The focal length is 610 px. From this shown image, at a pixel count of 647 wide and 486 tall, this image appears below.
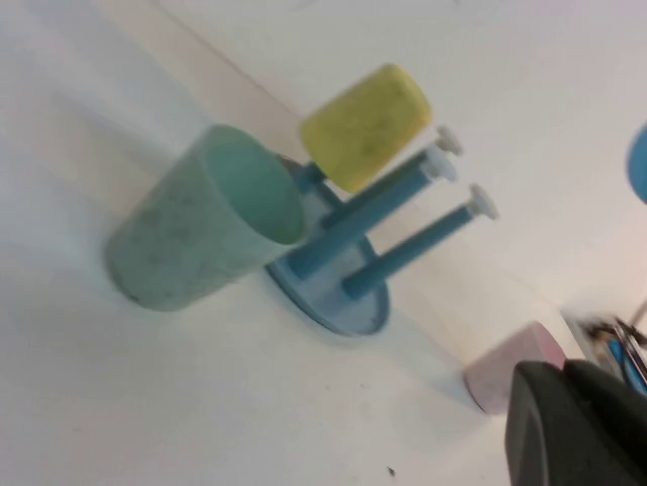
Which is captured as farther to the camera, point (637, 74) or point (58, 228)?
point (637, 74)

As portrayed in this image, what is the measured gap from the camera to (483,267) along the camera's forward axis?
3.187 feet

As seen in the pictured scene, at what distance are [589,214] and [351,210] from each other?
22.34 inches

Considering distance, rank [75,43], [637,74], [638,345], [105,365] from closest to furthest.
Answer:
[105,365] → [75,43] → [637,74] → [638,345]

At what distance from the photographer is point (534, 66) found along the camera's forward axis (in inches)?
27.49

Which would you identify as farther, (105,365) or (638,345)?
(638,345)

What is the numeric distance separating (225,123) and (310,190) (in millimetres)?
112

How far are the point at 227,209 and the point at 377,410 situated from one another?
24.6cm

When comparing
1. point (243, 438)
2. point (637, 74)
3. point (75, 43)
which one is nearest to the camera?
point (243, 438)

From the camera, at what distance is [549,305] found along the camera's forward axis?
1.172 m

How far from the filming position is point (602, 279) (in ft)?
3.552

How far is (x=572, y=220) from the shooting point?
93.1 centimetres

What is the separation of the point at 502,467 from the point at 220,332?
1.152 ft

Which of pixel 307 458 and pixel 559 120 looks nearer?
pixel 307 458

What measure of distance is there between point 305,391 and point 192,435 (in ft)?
0.376

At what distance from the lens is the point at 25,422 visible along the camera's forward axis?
0.241m

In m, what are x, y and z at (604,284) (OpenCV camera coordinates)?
(0.506, 0.058, 1.096)

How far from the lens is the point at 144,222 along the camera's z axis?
315 millimetres

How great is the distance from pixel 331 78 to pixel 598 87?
0.332 meters

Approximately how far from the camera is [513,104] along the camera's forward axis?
736 millimetres

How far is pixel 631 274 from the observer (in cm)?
108.8

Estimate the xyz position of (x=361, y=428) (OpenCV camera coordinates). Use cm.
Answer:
(2.9, 12.5, 43.0)

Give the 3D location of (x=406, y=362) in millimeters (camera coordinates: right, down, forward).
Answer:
(79, 101, 553)
